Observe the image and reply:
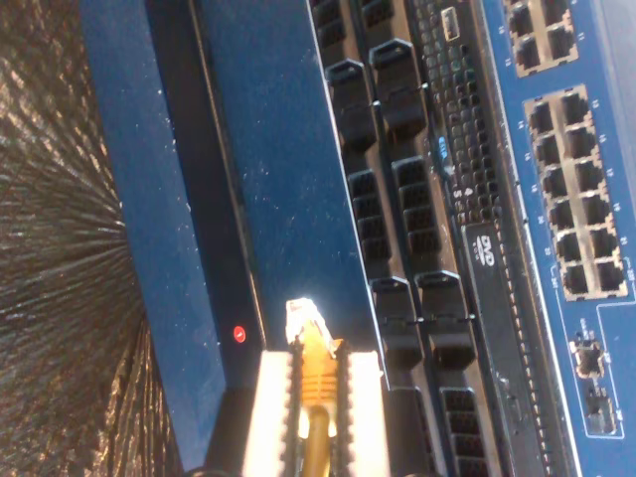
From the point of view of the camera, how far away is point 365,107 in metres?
0.298

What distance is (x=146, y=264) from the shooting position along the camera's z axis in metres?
0.365

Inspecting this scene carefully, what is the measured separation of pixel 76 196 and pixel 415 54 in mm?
179

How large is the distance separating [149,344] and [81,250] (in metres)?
0.060

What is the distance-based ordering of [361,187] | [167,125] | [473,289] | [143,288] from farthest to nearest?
1. [167,125]
2. [143,288]
3. [361,187]
4. [473,289]

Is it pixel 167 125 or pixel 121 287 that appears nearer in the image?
pixel 121 287

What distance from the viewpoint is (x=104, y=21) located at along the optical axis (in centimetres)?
35.5

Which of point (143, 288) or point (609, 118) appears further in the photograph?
point (143, 288)

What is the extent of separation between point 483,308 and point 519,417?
0.165 feet

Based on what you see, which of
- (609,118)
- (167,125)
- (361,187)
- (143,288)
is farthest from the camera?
(167,125)

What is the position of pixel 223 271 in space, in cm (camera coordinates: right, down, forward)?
(-6.6, 2.3, 38.8)

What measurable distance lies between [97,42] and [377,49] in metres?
0.170

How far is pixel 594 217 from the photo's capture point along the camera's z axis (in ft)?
0.822

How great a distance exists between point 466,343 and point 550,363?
0.037 meters

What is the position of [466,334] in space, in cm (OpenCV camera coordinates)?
(6.5, 4.6, 28.1)

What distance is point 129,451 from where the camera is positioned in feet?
0.978

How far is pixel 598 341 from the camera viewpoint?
257 mm

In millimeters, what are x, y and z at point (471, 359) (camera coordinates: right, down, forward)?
(67, 57, 279)

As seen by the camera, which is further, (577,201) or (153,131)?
(153,131)

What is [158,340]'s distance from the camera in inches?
14.42

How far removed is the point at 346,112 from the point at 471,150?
0.070 metres

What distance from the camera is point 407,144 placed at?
11.11 inches

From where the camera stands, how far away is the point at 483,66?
0.866 ft
